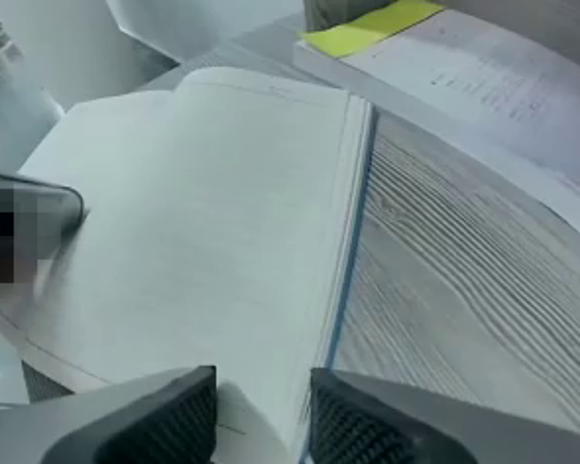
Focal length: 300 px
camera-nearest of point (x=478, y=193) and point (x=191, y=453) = Point (x=191, y=453).
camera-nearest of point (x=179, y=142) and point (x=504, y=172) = Point (x=504, y=172).
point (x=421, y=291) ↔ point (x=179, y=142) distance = 15.8cm.
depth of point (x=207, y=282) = 12.7cm.
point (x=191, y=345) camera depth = 12.2cm.
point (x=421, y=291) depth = 12.2cm.
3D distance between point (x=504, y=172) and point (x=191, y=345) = 18.4cm.
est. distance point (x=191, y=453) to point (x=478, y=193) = 17.6cm.
